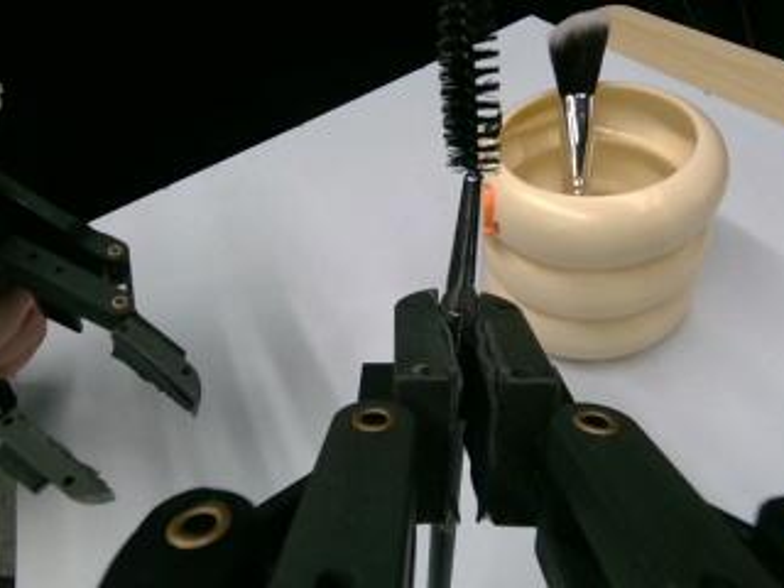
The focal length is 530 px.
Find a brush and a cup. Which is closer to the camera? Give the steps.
Brush: pixel (576, 40), depth ≈ 22.3 cm
Cup: pixel (591, 256), depth ≈ 20.0 cm
Depths: 20.0 < 22.3
Answer: cup
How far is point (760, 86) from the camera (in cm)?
40.6
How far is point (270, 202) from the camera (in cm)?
40.5
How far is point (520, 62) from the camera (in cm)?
45.8
